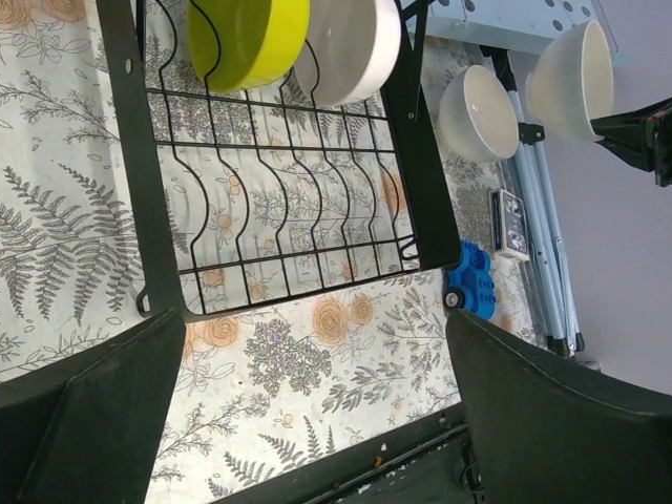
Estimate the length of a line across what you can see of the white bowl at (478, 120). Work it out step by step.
Real size ~ 10.8 cm
Edge pixels: (461, 73), (489, 162)
Size in the image = sqrt((489 - 461)**2 + (162 - 73)**2) = 93 px
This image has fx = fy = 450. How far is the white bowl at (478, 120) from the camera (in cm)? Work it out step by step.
Distance from the camera = focal length * real size / size in the image = 450 * 10.8 / 93 = 52.3 cm
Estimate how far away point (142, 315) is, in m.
0.290
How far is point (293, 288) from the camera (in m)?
0.381
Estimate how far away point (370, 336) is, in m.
0.427
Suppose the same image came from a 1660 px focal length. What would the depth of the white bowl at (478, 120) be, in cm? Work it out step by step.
Distance from the camera = focal length * real size / size in the image = 1660 * 10.8 / 93 = 192.8 cm
